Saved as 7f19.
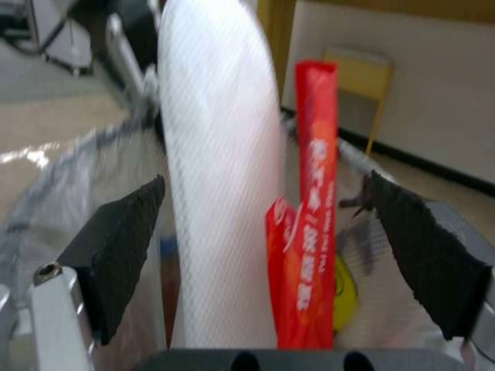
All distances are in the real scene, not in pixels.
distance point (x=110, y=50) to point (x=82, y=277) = 15.4 centimetres.
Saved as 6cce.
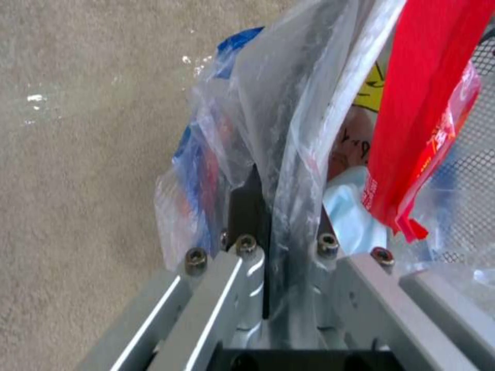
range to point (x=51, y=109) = 36.6 centimetres.
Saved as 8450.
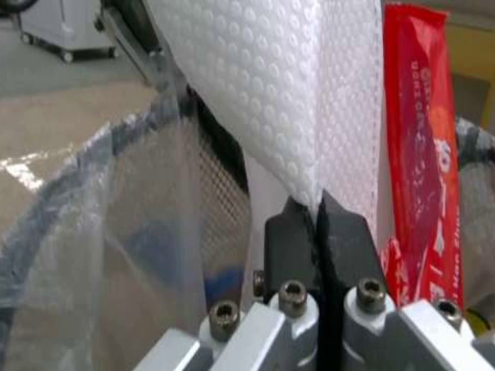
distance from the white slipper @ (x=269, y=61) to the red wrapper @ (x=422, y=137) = 11.1 centimetres.
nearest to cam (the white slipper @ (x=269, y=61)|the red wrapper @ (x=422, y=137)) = The white slipper.
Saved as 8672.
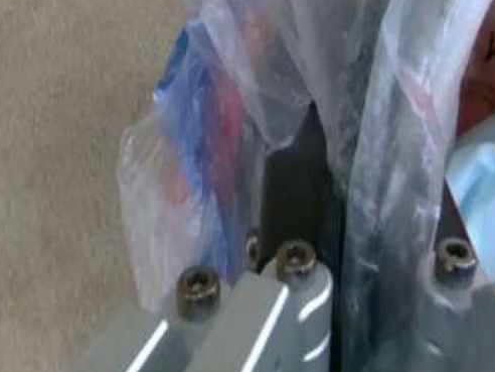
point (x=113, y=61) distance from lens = 42.0 centimetres.
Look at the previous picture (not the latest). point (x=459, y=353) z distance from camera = 6.2 centimetres.
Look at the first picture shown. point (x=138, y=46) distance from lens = 18.5 centimetres.
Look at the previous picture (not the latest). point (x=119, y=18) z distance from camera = 19.4 centimetres.
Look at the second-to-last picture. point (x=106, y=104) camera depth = 158.7 centimetres.
